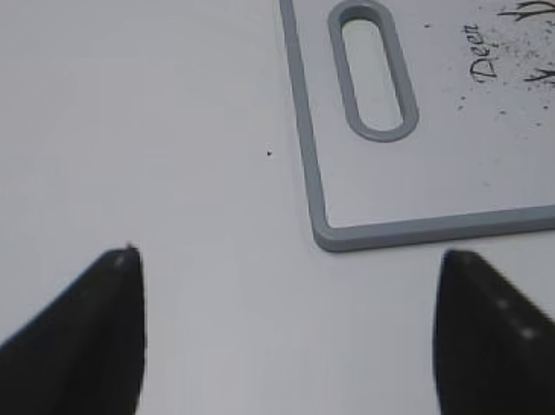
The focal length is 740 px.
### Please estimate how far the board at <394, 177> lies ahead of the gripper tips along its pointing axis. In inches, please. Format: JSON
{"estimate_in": 10.0}

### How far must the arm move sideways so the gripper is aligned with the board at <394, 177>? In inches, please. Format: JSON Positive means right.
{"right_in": 2.3}

